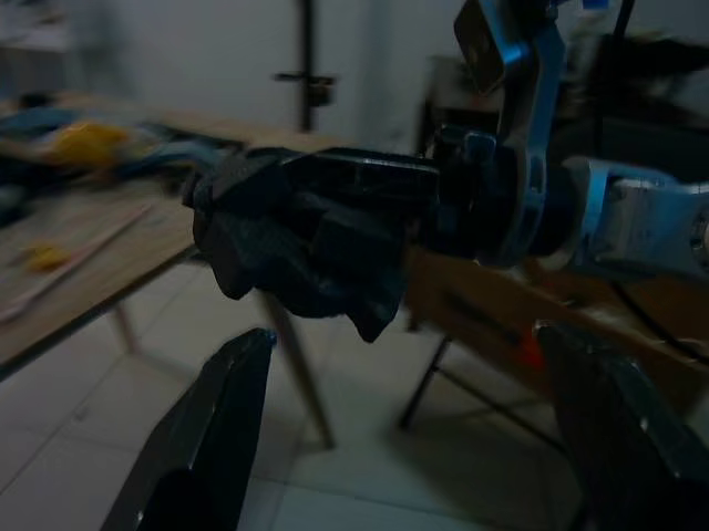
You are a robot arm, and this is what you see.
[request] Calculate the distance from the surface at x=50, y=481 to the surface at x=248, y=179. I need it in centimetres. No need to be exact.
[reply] 100 cm.
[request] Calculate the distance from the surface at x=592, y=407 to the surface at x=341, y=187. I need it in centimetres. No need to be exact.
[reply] 12 cm.
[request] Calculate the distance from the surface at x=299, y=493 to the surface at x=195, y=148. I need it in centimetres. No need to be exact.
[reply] 67 cm.
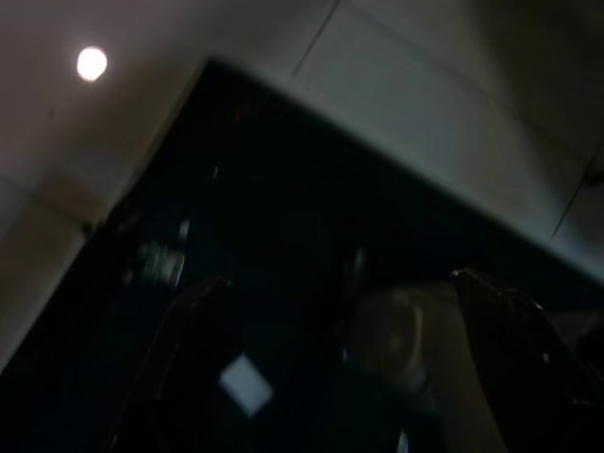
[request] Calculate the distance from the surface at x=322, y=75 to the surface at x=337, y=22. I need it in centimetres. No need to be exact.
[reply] 10 cm.
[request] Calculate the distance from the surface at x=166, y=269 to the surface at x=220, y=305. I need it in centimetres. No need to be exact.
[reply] 50 cm.
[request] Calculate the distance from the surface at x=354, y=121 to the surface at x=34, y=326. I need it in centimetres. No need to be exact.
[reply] 57 cm.
